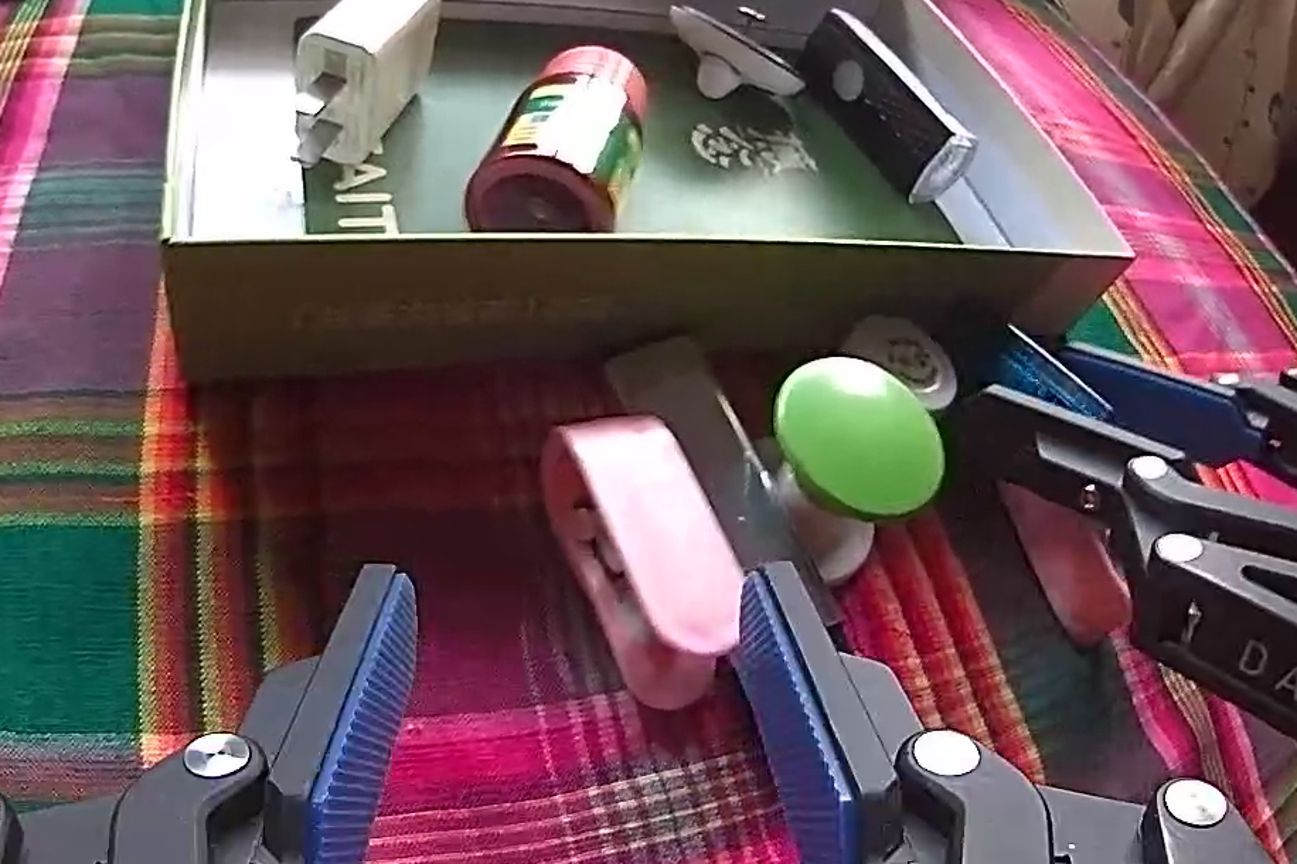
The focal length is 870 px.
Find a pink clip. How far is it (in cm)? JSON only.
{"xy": [632, 520], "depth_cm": 13.4}
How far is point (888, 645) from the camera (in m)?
0.156
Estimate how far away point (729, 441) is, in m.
0.162
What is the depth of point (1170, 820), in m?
0.060
